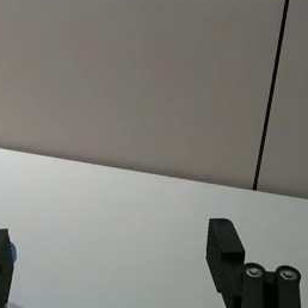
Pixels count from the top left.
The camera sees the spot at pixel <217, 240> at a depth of 16 centimeters.
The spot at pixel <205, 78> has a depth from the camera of 55 centimeters.
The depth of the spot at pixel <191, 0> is 51 centimeters.
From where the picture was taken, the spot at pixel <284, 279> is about 15 centimeters away.
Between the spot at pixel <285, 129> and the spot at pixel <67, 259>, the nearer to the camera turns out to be the spot at pixel <67, 259>.
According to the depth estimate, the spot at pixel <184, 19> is 52 centimeters from the camera.
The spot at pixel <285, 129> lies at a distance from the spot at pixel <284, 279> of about 43 centimeters.
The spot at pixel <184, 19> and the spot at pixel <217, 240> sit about 41 centimeters from each other.
